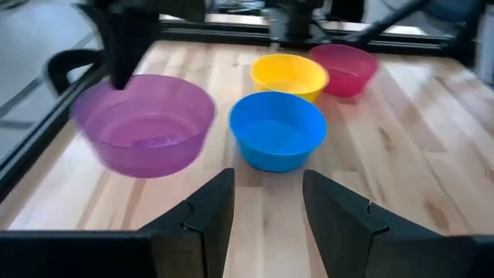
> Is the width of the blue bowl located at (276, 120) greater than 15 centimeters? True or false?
false
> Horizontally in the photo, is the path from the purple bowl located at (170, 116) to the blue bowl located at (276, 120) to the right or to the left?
right
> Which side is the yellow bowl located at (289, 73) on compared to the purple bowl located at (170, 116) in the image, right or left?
right
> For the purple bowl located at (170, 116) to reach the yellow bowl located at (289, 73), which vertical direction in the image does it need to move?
up
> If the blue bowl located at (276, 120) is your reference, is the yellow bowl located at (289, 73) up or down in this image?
up
